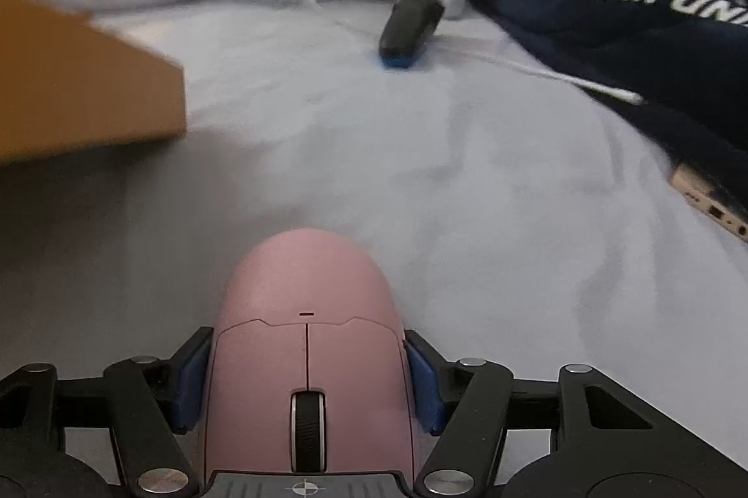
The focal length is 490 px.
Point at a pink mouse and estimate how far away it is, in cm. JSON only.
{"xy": [306, 389], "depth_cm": 10.2}
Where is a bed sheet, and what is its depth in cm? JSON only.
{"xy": [530, 235], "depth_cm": 21.6}
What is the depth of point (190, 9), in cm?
58.5
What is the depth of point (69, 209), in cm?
24.6
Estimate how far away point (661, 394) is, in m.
0.142
